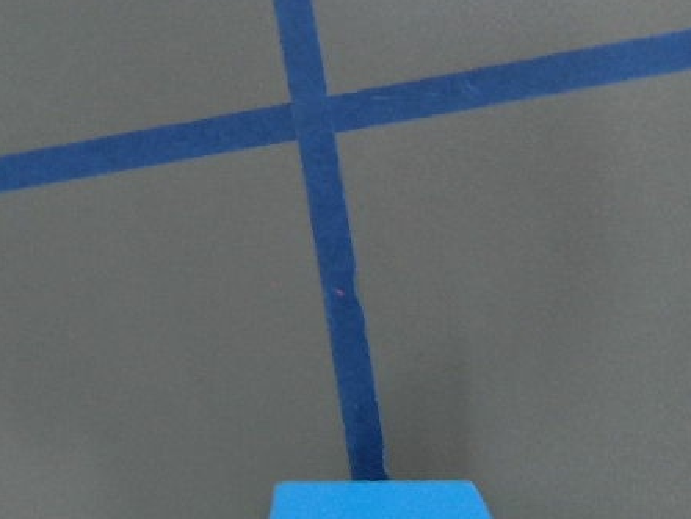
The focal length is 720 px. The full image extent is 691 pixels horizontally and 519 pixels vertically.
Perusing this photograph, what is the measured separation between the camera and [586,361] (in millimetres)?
188

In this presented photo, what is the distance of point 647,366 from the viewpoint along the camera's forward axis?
0.614ft

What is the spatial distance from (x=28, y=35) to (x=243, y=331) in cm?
10.0

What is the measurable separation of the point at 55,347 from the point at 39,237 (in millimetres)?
31

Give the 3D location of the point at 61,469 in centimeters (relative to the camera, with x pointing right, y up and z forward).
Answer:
(-7.9, -5.8, 19.9)

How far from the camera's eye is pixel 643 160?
0.604ft

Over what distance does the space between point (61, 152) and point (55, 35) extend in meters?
0.032

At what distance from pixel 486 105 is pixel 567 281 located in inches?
1.95

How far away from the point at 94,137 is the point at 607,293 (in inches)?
5.56

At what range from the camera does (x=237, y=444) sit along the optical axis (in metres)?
0.196

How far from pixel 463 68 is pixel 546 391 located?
0.086 meters

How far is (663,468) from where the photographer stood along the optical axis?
18.8 centimetres

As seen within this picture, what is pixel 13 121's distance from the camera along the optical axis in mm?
195

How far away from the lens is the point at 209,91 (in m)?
0.191

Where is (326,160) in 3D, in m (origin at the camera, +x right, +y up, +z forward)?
(-0.005, 0.026, 0.190)

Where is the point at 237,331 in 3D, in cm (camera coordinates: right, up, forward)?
(-2.9, -1.9, 19.4)

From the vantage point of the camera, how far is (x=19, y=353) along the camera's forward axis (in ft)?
0.651

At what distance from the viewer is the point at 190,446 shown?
0.645 ft
